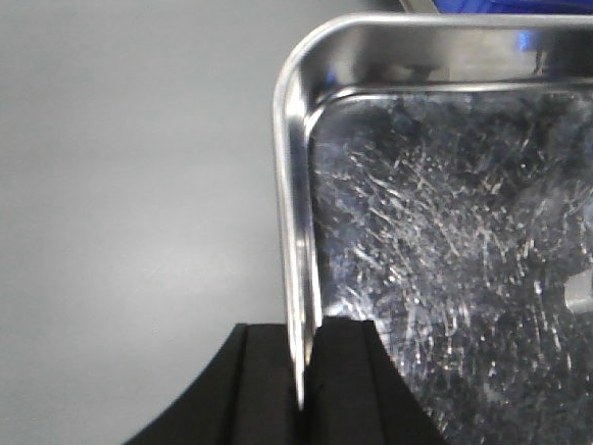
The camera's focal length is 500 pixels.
the surface at (544, 322) depth (from camera) = 15.3 cm
camera-to-surface at (466, 381) distance = 14.6 cm
deeper of the surface at (356, 421) and the surface at (585, 190) = the surface at (585, 190)
which nearer the surface at (306, 332) vs the surface at (362, 42) = the surface at (306, 332)
depth reading for the surface at (293, 167) = 15.1 cm
